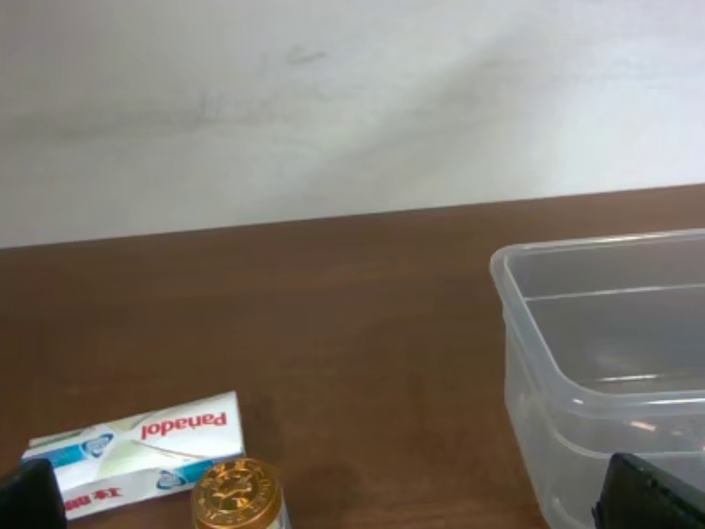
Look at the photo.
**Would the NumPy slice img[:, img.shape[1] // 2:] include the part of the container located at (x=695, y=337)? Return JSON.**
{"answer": "yes"}

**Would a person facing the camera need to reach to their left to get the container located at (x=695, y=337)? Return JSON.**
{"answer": "yes"}

